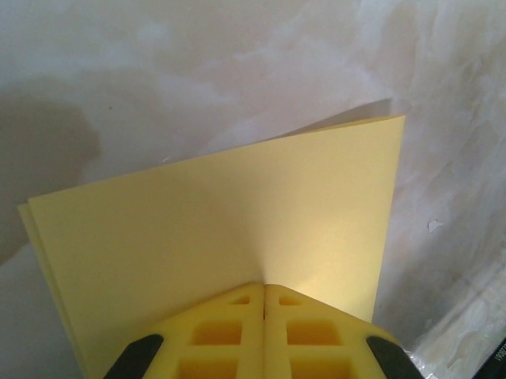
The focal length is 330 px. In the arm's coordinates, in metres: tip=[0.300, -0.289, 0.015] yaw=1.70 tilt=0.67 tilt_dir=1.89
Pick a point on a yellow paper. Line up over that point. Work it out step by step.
Yellow paper: pixel (288, 211)
Where the gripper would land: (261, 299)
Offset right in the picture ≈ 0.007 m
Offset up in the picture ≈ 0.026 m
Picture right, in the arm's axes = (cos(yaw), sin(yaw)) = (cos(1.70), sin(1.70)) = (-0.129, 0.992)
Picture up, in the arm's axes = (-sin(yaw), cos(yaw)) = (-0.992, -0.129)
Move = offset right × picture right + offset up × picture up = 0.007 × (-0.129, 0.992) + 0.026 × (-0.992, -0.129) = (-0.027, 0.004) m
Goal = tip + move = (0.300, -0.289) + (-0.027, 0.004) = (0.273, -0.285) m
Distance to move = √((-0.027)² + 0.004²) = 0.027 m
Lined up already (within 0.02 m)? 0.027 ≥ 0.02, so no
